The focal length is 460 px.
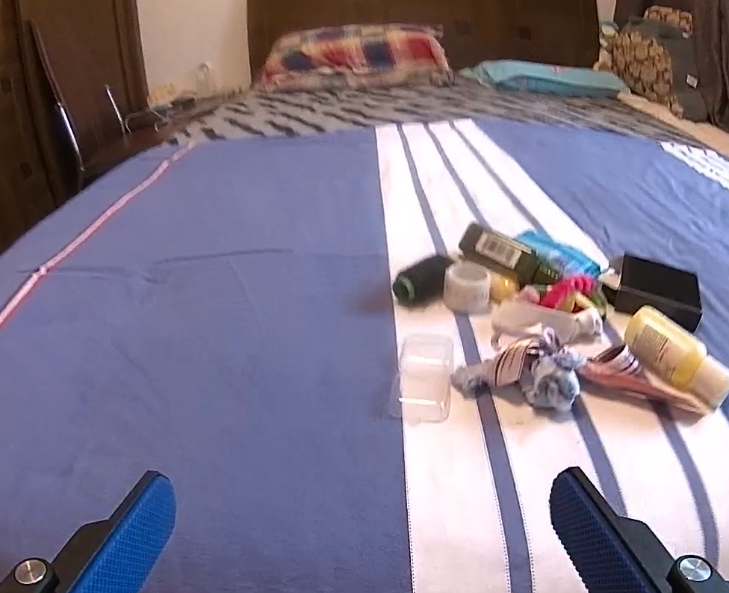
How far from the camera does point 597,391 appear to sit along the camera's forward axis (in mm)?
245

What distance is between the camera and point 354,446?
0.230m

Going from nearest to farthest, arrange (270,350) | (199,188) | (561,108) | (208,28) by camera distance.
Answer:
(270,350), (199,188), (561,108), (208,28)

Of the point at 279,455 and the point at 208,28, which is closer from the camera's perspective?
the point at 279,455

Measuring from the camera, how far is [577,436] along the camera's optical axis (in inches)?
8.65

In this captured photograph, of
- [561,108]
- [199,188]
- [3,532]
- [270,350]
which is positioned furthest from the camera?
[561,108]

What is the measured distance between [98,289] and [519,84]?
1.451 metres

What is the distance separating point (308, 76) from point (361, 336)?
1383mm

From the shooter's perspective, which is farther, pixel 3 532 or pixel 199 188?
pixel 199 188

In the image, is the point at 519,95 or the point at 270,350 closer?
the point at 270,350

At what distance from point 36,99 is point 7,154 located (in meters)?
0.219

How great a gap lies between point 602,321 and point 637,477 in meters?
0.138

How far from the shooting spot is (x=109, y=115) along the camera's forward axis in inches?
59.72

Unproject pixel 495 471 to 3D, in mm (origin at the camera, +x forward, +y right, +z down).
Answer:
(209, 65, 85)

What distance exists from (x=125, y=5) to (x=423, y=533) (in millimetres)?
2293

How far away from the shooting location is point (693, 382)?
226mm

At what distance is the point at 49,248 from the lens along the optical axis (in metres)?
0.487

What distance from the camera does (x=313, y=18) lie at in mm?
1644

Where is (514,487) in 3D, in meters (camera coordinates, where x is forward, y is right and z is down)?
(0.199, 0.072, 0.091)

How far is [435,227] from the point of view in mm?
456

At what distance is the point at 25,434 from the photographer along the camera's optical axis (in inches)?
9.42

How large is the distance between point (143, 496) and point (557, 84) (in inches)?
65.78

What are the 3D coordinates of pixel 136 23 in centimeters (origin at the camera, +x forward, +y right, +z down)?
(167.0, -104.1, -129.3)
